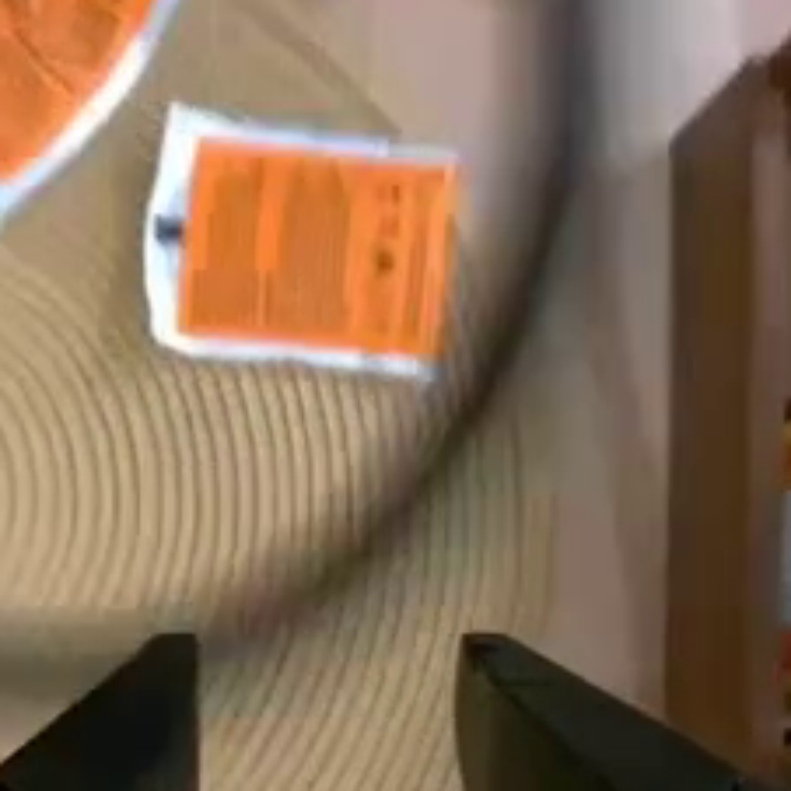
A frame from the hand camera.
The white packet seen at (x=330, y=295) less wide than 6.6 cm?
A) No B) Yes
A
